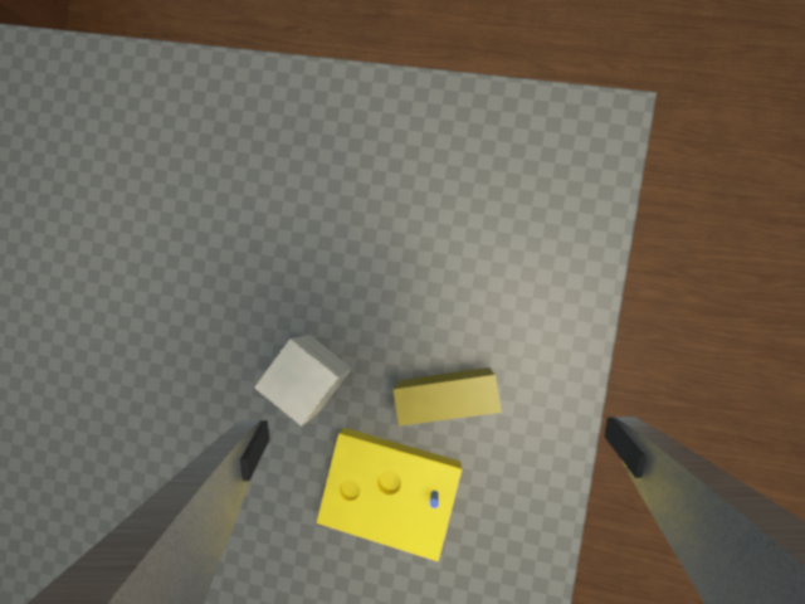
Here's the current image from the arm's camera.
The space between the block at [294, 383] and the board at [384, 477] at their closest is 26 mm.
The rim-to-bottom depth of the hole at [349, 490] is 8 mm.
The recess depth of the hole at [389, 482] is 11 mm.
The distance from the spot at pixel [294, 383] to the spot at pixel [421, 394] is 101 mm.
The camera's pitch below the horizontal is 84°.
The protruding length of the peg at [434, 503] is 17 mm.
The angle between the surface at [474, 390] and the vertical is 90°.
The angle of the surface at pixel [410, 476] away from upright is 90°.
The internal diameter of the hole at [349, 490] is 18 mm.
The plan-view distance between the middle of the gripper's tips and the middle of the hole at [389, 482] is 121 mm.
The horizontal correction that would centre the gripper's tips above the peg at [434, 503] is 120 mm.
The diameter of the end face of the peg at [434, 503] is 8 mm.
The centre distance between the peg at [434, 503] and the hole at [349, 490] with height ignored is 73 mm.
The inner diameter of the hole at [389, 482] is 21 mm.
